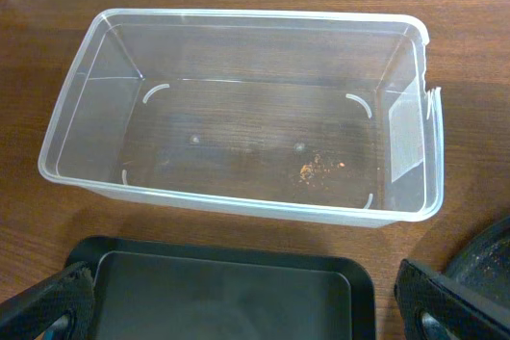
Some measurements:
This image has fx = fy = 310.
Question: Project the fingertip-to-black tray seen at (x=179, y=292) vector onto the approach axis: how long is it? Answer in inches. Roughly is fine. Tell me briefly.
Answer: About 6 in along the axis.

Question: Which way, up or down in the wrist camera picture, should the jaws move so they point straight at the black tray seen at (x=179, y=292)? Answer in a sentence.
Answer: I'd say down.

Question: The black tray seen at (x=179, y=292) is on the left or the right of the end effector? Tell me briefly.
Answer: Easy: left.

